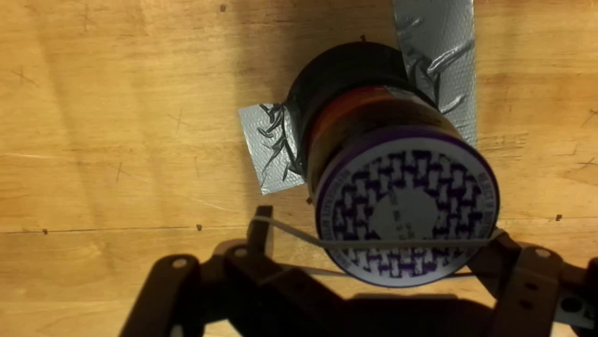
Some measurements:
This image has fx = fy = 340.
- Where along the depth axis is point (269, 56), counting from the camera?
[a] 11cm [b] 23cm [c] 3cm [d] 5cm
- b
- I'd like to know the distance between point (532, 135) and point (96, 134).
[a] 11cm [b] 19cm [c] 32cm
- c
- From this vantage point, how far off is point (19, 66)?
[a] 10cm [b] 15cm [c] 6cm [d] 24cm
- d
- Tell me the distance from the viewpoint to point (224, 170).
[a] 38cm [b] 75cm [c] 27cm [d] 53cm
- c
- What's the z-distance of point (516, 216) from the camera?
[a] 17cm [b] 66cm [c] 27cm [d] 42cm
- c
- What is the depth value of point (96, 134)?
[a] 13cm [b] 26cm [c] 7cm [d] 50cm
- b
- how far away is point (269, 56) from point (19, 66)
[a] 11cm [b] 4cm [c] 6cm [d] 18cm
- d
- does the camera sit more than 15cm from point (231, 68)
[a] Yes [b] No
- a
